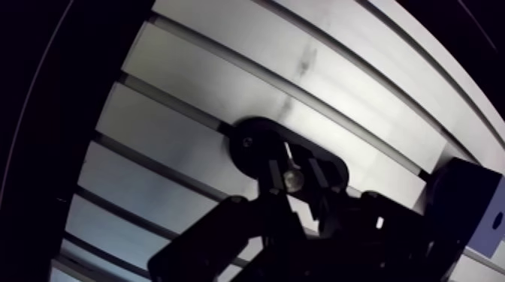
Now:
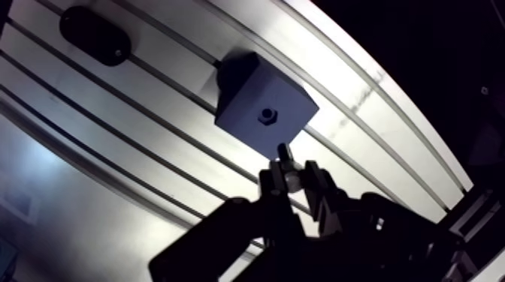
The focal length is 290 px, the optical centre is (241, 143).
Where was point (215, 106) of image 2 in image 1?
hidden
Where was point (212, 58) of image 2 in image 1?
[418, 170]
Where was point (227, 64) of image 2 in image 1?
[440, 176]
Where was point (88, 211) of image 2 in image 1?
out of view
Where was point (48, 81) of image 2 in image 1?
hidden
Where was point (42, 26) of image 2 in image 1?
[181, 150]
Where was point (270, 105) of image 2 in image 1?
[501, 210]
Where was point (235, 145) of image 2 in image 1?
hidden
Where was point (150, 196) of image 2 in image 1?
out of view
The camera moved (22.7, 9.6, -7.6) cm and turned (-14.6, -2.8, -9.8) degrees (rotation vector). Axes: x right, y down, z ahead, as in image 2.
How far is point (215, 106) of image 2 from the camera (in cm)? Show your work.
Same point in image 1: hidden, so can't triangulate
Estimated depth ≈ 34.4 cm
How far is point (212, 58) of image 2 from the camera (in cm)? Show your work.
Same point in image 1: (418, 170)
Lens distortion: too large to triangulate
Estimated depth ≈ 32.5 cm
